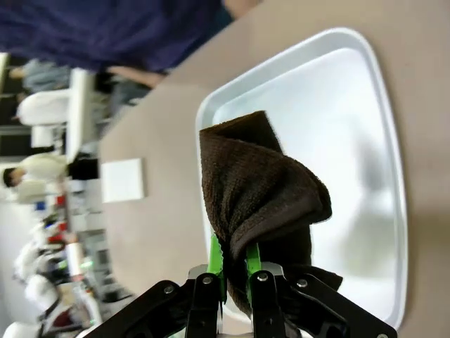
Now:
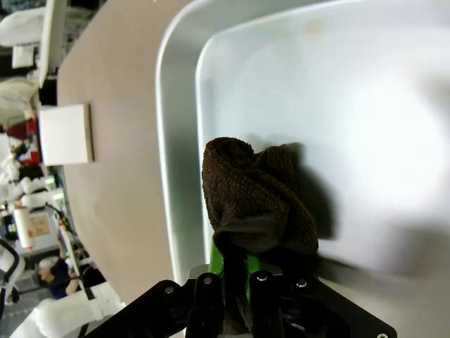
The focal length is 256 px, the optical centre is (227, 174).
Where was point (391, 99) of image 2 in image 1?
[276, 115]
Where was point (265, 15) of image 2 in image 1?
[238, 98]
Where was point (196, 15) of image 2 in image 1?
[214, 101]
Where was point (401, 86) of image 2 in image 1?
[278, 110]
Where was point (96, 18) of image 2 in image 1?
[144, 103]
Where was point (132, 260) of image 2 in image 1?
[177, 255]
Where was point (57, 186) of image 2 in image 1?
[85, 255]
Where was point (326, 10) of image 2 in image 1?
[256, 93]
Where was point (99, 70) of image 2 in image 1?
[151, 135]
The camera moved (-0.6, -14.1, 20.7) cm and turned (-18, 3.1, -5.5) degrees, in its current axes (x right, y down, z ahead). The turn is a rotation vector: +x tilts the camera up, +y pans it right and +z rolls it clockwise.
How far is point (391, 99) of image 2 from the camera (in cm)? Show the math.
Same point in image 1: (276, 115)
Lens distortion: too large to triangulate
Estimated depth ~ 8.5 cm
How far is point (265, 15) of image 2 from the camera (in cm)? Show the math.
Same point in image 1: (238, 98)
Lens distortion: too large to triangulate
Estimated depth ~ 11.5 cm
